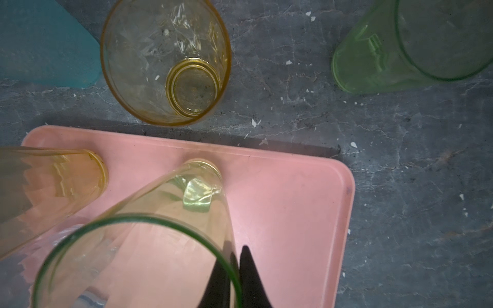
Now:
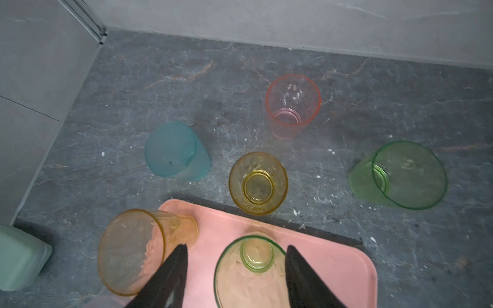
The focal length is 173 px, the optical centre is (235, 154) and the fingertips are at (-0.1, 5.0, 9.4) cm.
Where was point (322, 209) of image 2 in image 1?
[291, 113]
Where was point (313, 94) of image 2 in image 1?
out of view
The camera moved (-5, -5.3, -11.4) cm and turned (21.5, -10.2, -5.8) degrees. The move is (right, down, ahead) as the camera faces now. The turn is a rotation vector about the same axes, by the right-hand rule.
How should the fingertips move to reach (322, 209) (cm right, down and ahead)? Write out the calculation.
In image 1: (291, 113)
Lens distortion: small, but non-square pixels can throw off triangulation
Depth: about 30.6 cm
Right of the camera: about 15.4 cm
Down from the camera: about 9.2 cm
Offset = (right, down, depth) - fingertips = (15.4, 9.2, 30.6) - (-0.1, 5.0, 9.4) = (15.5, 4.2, 21.2) cm
Would the fingertips close on that exact spot? no
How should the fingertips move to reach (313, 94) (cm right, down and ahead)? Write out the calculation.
In image 1: out of view, so can't triangulate
Depth: about 27.0 cm
Right of the camera: about 12.1 cm
Down from the camera: about -8.8 cm
Offset = (right, down, depth) - fingertips = (12.1, -8.8, 27.0) - (-0.1, 5.0, 9.4) = (12.2, -13.8, 17.6) cm
Would the fingertips close on that exact spot? no
